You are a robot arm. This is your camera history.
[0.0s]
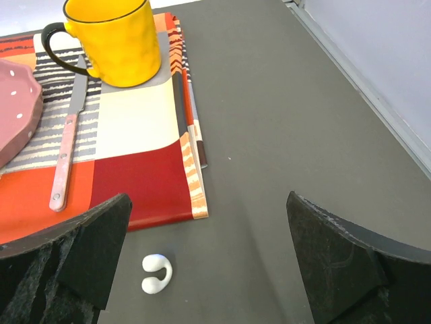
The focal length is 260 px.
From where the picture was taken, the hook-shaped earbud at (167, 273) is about 20 cm away.
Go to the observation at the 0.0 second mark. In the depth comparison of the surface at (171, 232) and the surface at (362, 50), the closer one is the surface at (171, 232).
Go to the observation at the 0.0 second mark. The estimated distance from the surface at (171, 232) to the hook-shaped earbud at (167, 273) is 3 cm.
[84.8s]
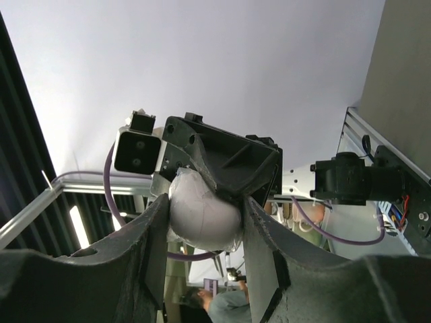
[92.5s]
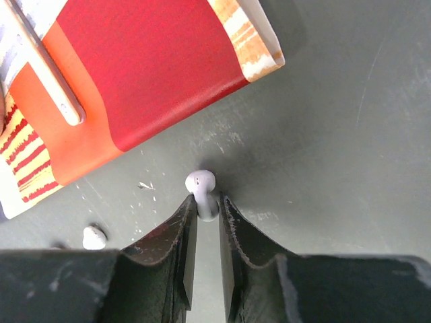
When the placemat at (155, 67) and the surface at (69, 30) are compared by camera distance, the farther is the surface at (69, 30).
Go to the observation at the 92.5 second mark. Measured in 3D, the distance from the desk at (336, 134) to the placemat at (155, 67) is 9 cm.
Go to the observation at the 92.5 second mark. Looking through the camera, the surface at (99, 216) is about 23 cm away.
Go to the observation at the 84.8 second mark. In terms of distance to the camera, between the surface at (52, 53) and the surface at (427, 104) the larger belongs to the surface at (52, 53).
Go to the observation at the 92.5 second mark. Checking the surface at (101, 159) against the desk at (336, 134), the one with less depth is the desk at (336, 134).
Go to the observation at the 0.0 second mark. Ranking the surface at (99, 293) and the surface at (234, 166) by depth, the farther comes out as the surface at (234, 166).
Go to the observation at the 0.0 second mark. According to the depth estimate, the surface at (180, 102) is 28 cm from the camera.
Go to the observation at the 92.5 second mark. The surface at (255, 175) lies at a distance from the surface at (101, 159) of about 10 cm.
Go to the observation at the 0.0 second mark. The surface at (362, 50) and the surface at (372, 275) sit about 38 cm from each other.
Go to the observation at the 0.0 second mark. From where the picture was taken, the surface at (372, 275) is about 7 cm away.
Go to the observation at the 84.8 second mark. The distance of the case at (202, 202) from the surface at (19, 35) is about 83 cm.
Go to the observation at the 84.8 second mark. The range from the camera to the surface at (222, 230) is 13 cm.
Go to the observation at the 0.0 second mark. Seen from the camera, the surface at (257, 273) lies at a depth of 20 cm.
